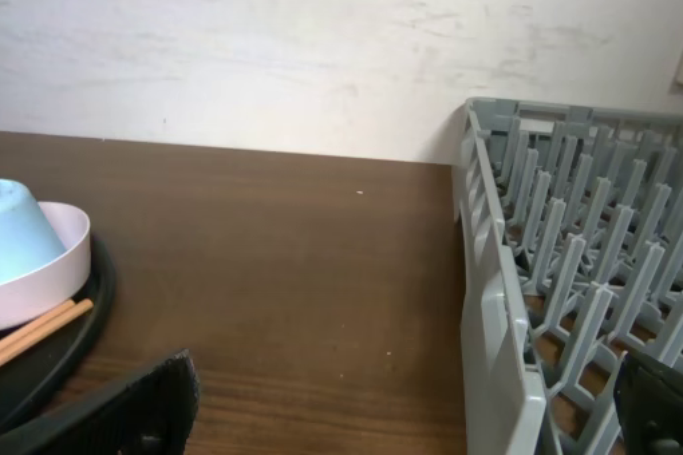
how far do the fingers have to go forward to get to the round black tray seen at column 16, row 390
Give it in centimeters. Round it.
Along the tool axis, the round black tray sits beyond the tool tip by 13 cm.
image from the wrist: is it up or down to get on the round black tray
In the wrist camera frame, the gripper points at the round black tray by going down.
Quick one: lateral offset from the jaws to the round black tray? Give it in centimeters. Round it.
The horizontal offset in the image from the tool tip to the round black tray is 24 cm to the left.
